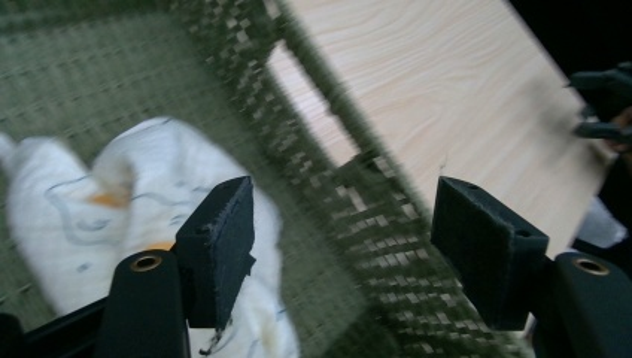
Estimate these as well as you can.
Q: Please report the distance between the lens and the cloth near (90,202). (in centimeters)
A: ~18.6cm.
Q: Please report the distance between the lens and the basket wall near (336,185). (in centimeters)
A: ~21.1cm.
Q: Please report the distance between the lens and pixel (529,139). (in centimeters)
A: ~44.8cm.
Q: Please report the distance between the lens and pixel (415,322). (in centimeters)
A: ~22.5cm.
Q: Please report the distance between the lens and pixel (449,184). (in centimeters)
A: ~9.4cm.
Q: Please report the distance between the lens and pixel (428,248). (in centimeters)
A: ~17.6cm.
